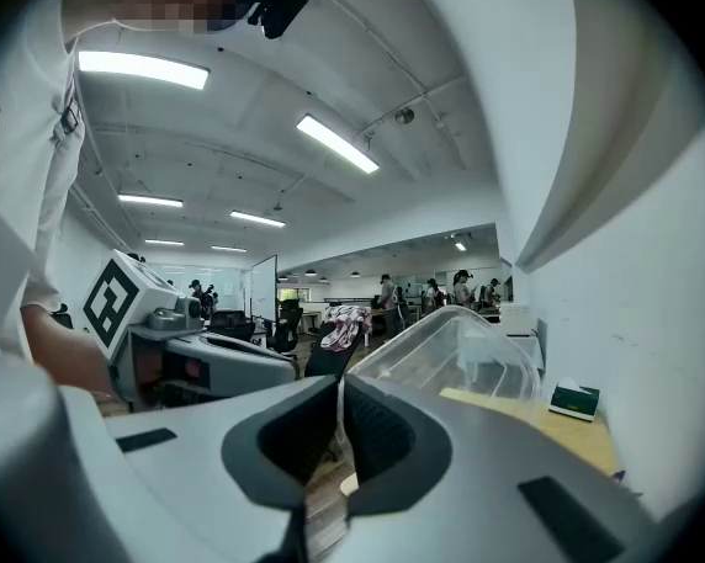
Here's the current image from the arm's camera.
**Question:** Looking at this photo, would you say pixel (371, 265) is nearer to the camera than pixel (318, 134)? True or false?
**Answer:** False.

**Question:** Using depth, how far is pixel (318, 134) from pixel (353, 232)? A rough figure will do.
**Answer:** 247 centimetres.

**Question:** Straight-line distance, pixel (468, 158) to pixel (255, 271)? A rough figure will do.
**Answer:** 376 centimetres.

